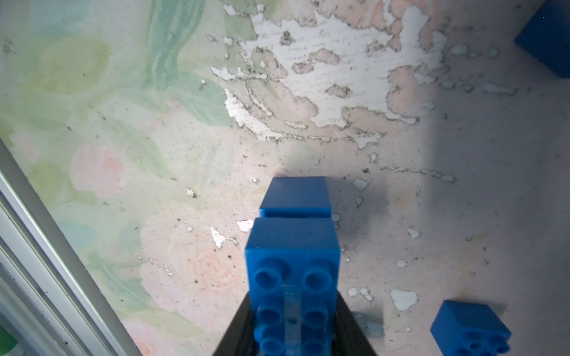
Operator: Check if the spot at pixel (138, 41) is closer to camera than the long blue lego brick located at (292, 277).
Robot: no
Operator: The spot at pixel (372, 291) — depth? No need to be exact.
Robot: The depth is 0.15 m.
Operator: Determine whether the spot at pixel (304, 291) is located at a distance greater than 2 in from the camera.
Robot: yes
